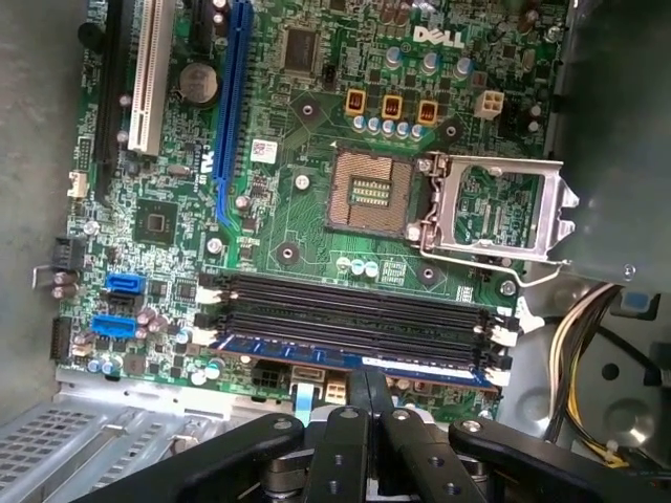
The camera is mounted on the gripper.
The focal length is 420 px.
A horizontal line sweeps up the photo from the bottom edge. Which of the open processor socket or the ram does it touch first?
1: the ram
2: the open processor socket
1
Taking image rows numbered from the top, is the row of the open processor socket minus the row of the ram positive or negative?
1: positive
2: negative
2
